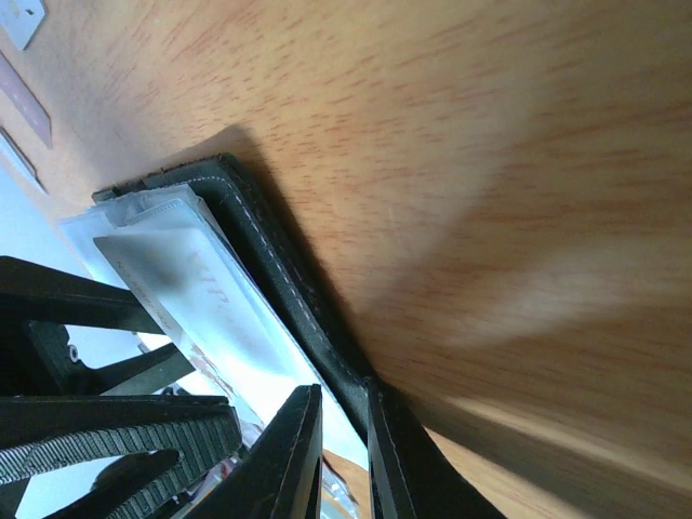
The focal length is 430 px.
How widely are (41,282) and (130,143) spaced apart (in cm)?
5.3

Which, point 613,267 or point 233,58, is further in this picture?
point 233,58

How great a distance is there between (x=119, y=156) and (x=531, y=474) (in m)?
0.137

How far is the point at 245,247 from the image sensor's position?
86 mm

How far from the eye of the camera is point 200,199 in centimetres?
8.2

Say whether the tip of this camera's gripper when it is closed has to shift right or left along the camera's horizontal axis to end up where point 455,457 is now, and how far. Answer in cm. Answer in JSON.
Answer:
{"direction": "right", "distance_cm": 2.3}

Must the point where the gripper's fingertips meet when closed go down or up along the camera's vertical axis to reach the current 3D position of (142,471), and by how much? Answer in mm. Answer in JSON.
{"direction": "down", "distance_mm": 21}

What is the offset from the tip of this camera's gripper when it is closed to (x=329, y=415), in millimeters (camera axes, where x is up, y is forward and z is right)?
(-7, 15, -4)

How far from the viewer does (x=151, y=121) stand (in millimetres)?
97

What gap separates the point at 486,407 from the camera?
2.72 inches

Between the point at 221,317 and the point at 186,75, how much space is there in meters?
0.061

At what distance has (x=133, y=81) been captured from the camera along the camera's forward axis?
9.1cm

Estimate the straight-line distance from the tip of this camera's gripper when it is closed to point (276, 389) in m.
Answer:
0.034

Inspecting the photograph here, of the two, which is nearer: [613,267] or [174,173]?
[613,267]

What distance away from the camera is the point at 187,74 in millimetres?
73

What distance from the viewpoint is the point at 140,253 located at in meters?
0.118

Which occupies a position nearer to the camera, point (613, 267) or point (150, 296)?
point (613, 267)

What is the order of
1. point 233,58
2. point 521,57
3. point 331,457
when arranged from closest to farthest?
1. point 521,57
2. point 233,58
3. point 331,457

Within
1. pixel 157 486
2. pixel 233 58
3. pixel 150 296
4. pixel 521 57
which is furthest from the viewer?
pixel 150 296

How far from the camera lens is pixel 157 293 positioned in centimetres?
13.0

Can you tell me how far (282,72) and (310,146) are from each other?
0.034ft

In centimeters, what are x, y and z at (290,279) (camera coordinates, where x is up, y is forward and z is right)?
(-0.4, 8.2, -1.0)

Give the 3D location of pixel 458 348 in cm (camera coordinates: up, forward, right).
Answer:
(-1.4, 6.5, 1.8)

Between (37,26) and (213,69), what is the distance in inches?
3.30

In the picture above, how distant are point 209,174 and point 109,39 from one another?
3.7 centimetres

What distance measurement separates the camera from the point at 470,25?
0.035 metres

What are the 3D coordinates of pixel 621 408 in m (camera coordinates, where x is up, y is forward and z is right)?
(-0.018, 0.049, 0.032)
